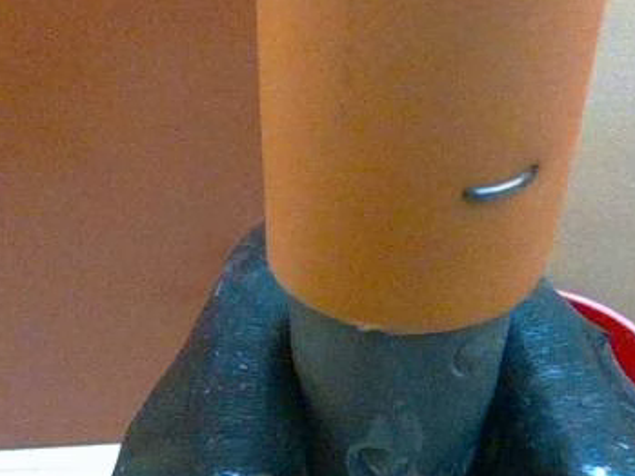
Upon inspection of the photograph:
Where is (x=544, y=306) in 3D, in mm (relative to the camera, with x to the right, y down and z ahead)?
(22, 7, 72)

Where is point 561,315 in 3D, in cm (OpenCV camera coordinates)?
(2.3, 0.7, 7.1)

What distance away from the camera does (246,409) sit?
63 mm

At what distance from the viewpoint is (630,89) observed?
0.757 m

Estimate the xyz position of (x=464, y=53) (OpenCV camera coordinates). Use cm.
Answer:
(1.1, -1.3, 5.3)

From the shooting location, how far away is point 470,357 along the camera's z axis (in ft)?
0.206

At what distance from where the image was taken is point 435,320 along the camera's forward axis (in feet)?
0.193

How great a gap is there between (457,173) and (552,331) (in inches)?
0.92

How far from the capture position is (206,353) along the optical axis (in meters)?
0.068

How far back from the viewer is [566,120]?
5.6cm

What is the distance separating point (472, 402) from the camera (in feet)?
0.218

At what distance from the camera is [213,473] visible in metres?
0.058

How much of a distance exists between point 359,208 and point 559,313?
27 mm

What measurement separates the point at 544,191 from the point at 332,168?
0.017 m

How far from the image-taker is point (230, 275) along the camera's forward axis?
7.7 centimetres
